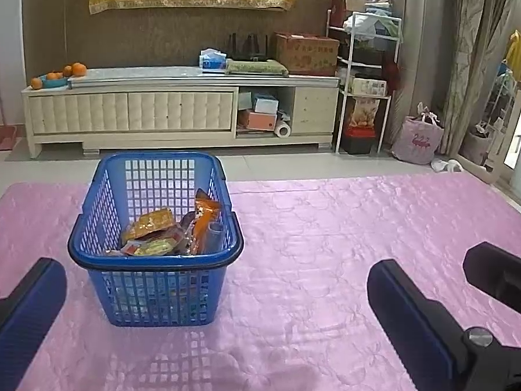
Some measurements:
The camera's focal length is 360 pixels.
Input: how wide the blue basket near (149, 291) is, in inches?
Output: 6.9 in.
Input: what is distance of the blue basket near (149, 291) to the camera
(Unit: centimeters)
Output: 34.2 cm.
